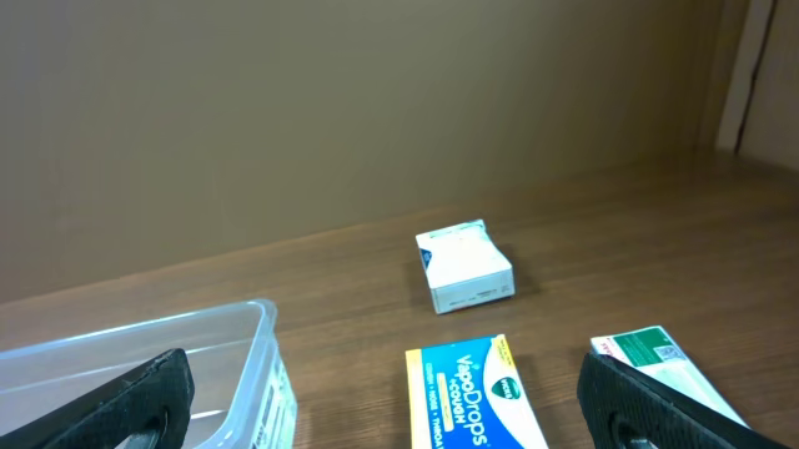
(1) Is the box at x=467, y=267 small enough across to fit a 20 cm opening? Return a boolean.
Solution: True
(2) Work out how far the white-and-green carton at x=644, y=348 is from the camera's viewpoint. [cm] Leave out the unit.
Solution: 28.3
